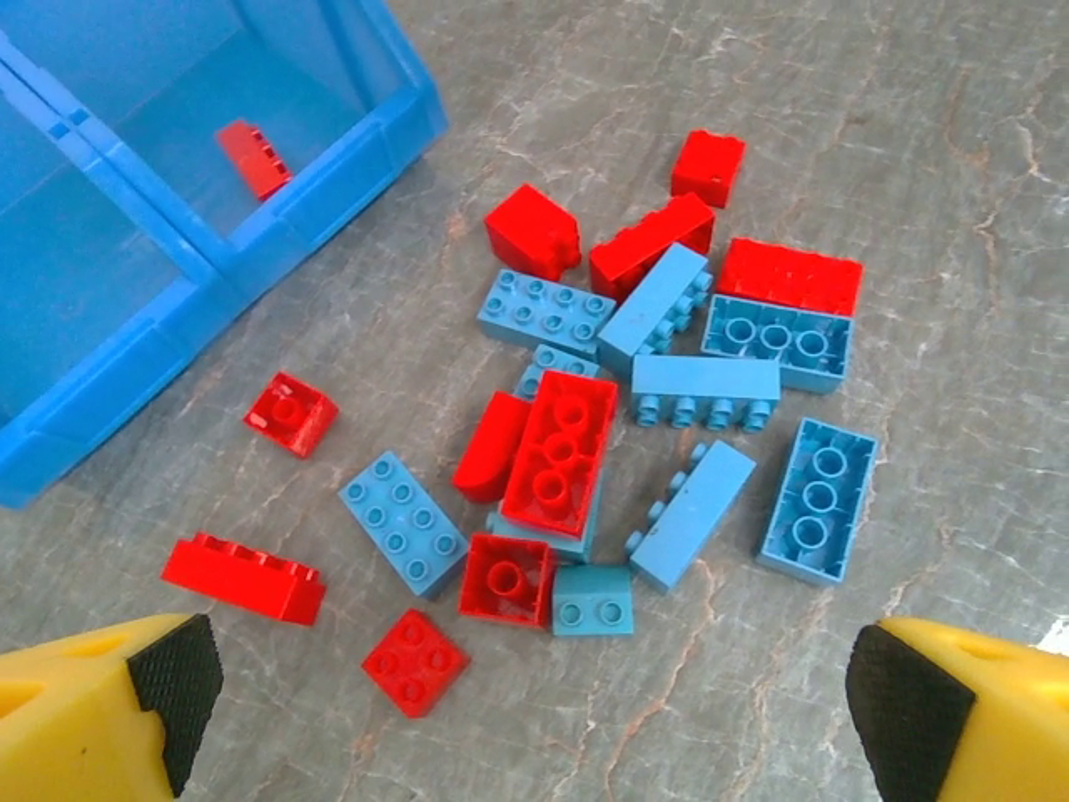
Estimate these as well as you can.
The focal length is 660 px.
After a top-bottom mirror of this image, would the part of the blue bin at (131,84) sit in the left or right half?
1: left 2: right
Answer: 1: left
Sliding the light blue brick at (810,533) straight sideways out of the frame, which way is the longer trip, left or right?
1: right 2: left
Answer: 2: left
If this photo were flipped left-to-right, on which side would the blue bin at (131,84) appear, right or left?
1: left 2: right
Answer: 2: right
